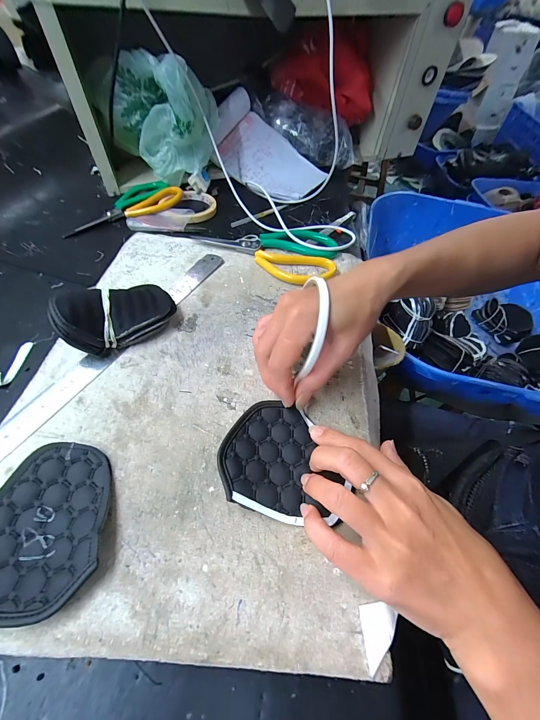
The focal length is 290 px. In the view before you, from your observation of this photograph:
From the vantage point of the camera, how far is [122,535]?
191 millimetres

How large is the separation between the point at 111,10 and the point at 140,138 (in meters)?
0.137

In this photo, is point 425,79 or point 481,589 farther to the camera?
point 425,79

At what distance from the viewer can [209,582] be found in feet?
0.586

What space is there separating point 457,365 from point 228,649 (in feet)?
1.612

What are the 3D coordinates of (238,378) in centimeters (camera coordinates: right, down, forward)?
(-2.9, 1.7, 26.8)

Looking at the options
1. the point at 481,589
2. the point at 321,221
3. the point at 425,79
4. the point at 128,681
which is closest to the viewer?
the point at 481,589

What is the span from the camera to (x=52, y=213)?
1.526 feet

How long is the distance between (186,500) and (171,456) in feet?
0.116

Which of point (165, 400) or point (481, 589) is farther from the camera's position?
point (165, 400)

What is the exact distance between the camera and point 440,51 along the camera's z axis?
52.3 cm

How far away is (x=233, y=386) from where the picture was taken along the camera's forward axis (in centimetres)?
26.2

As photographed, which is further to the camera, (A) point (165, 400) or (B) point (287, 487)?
(A) point (165, 400)

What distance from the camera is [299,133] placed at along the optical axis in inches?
21.86

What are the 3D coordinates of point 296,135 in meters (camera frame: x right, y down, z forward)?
(0.052, -0.436, 0.558)

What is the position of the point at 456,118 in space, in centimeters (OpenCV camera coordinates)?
(131.9, -170.7, 203.8)

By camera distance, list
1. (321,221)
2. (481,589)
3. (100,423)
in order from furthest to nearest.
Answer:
(321,221)
(100,423)
(481,589)

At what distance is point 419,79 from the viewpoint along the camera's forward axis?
54.7 centimetres

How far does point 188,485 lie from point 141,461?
0.138 feet

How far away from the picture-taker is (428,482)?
1.028 feet

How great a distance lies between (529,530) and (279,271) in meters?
0.348

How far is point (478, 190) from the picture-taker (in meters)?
1.647

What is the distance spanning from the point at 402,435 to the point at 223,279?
0.303 meters
